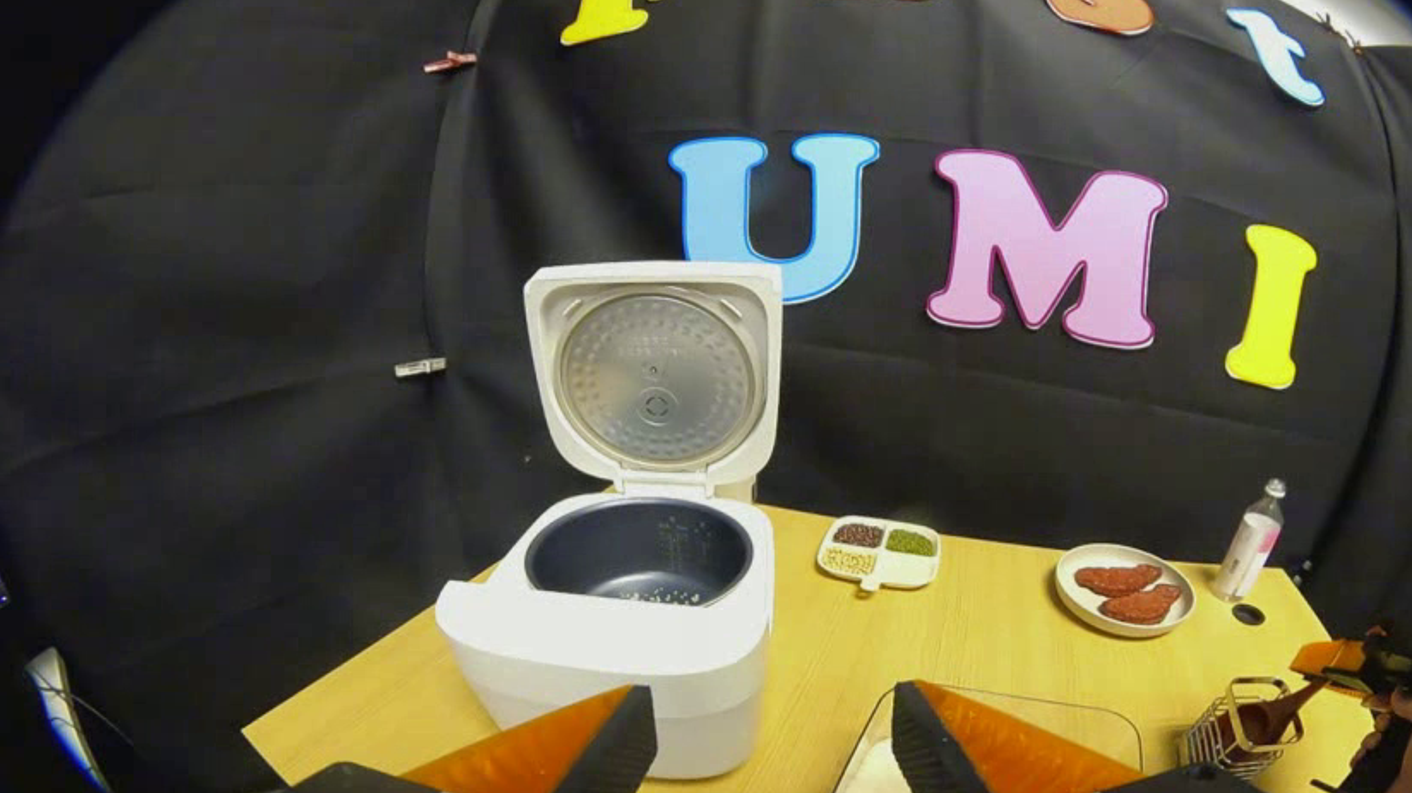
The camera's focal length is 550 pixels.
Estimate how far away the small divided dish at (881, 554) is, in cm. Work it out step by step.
Actual size ≈ 15.9 cm
Edge pixels: (820, 547), (937, 564)
Apparent size = sqrt((937 - 820)^2 + (564 - 547)^2) = 118 px
Depth = focal length * actual size / apparent size = 550 * 15.9 / 118 = 74.1 cm
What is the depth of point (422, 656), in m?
0.465
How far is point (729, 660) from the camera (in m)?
0.293
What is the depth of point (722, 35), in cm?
67.0
